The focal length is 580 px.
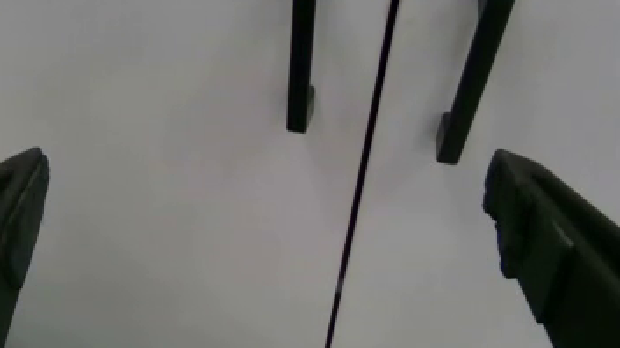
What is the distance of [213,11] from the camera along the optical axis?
297 mm

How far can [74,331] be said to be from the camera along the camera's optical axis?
583 millimetres

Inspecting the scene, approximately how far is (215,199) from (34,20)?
16.3 cm

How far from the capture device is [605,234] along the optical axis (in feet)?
0.340

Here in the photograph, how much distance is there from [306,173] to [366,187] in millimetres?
38

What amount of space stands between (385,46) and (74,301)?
40.4cm

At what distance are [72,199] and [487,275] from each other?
303mm

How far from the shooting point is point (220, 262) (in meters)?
0.446

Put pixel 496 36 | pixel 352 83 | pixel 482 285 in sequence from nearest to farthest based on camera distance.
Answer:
pixel 496 36, pixel 352 83, pixel 482 285

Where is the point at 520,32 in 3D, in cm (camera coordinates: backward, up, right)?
(-28.3, 6.6, 9.6)

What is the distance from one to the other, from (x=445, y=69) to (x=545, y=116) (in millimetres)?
57

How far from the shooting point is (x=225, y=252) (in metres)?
0.435

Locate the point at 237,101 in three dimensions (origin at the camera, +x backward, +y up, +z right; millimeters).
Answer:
(-335, 43, -43)

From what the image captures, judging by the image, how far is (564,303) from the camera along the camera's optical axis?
4.14 inches

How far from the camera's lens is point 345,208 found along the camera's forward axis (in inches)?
15.02

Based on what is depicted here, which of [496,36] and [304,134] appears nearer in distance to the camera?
[496,36]

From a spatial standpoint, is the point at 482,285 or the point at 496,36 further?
the point at 482,285

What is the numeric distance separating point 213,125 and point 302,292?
168 mm

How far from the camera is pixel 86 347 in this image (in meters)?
0.603

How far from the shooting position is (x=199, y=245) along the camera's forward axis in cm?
43.5

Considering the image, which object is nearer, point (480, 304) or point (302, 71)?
point (302, 71)

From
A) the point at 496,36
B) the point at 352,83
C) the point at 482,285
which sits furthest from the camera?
the point at 482,285

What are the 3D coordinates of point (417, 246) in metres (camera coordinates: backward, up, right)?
(-0.394, -0.048, 0.069)
